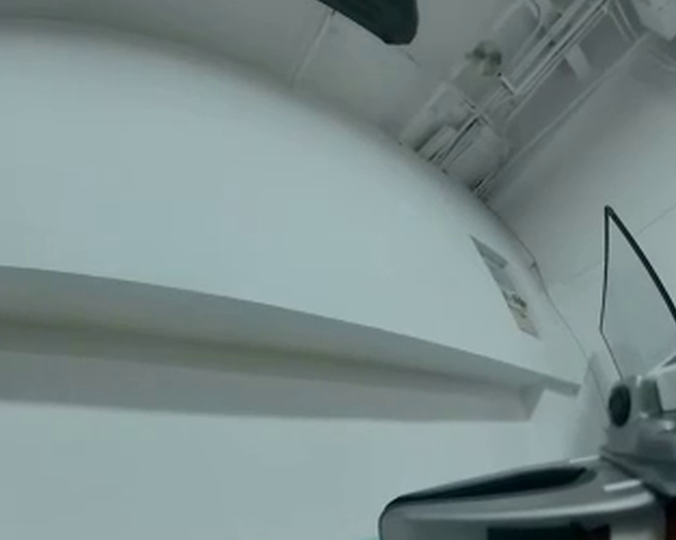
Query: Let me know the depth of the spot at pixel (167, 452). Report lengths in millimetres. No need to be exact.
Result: ~414 mm
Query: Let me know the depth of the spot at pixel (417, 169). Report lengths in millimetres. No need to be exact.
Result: ~1945 mm
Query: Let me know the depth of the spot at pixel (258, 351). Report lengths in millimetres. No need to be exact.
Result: ~666 mm
